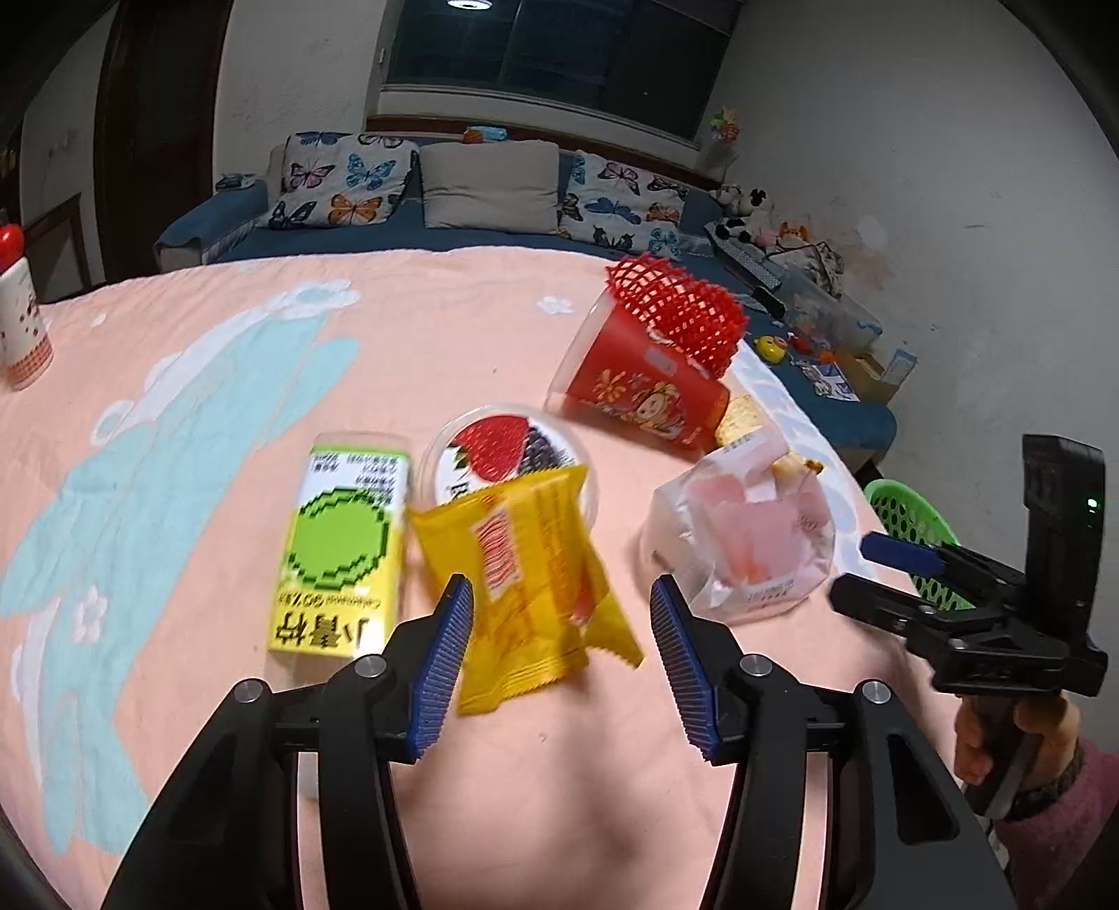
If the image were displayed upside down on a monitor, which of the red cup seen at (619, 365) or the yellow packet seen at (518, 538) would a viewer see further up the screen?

the yellow packet

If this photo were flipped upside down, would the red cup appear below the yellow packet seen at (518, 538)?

yes

